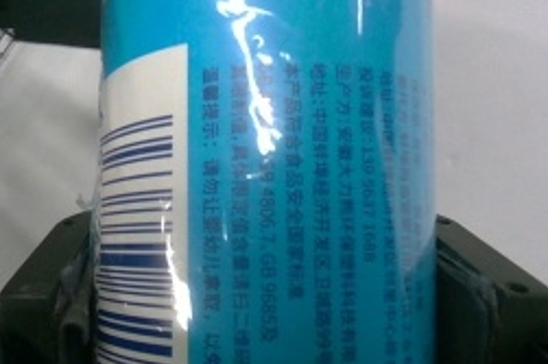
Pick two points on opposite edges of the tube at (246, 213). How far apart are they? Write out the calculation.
True size: about 5.4 cm
Edge pixels: (92, 213), (435, 213)
Size in the image = 435 - 92 = 343 px
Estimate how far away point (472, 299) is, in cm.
7.3
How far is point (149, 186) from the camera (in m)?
0.067
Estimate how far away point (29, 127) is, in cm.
25.6
